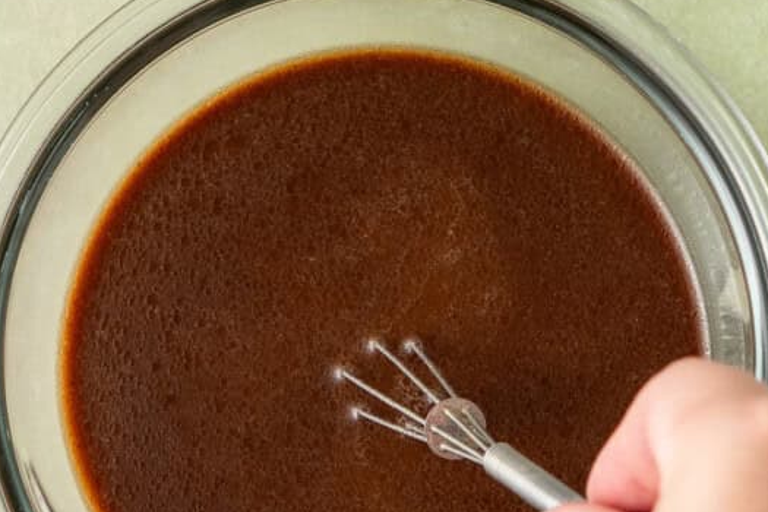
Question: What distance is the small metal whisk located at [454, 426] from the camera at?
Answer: 0.592 m

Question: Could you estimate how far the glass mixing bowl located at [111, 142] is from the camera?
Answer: 0.623 m

